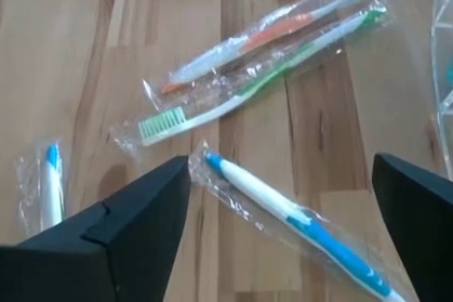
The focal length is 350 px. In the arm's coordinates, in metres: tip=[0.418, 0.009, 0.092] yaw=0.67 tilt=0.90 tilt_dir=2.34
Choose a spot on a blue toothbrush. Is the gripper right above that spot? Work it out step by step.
Blue toothbrush: at (287, 211)
Where the gripper would land: (293, 228)
Gap right in the picture: about -0.003 m
Gap up in the picture: about 0.009 m
Picture right, in the arm's axes = (cos(yaw), sin(yaw)) = (cos(0.67), sin(0.67)) = (0.784, 0.621)
Picture up, in the arm's axes = (-sin(yaw), cos(yaw)) = (-0.621, 0.784)
Move = gap right * picture right + gap up * picture up = -0.003 * (0.784, 0.621) + 0.009 * (-0.621, 0.784) = (-0.008, 0.005) m
New position = tip + move = (0.418, 0.009) + (-0.008, 0.005) = (0.410, 0.014) m
Length of the move = sqrt((-0.008)^2 + 0.005^2) = 0.009 m
Lined up (within 0.02 m)? 0.009 < 0.02, so yes
